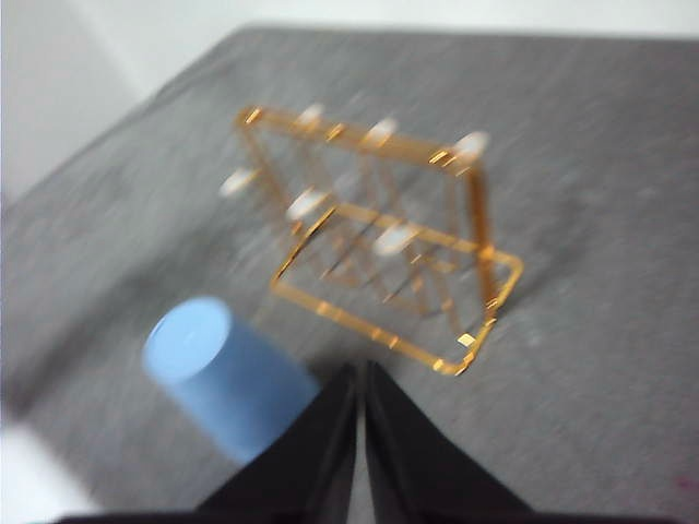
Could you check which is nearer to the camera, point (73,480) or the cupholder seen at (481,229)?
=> cupholder seen at (481,229)
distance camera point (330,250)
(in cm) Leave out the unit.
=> 53.4
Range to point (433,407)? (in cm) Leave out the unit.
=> 39.1
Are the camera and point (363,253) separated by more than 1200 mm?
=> Nope.
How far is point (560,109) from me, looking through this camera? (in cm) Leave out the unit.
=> 58.0
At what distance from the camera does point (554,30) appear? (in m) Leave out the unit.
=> 0.688
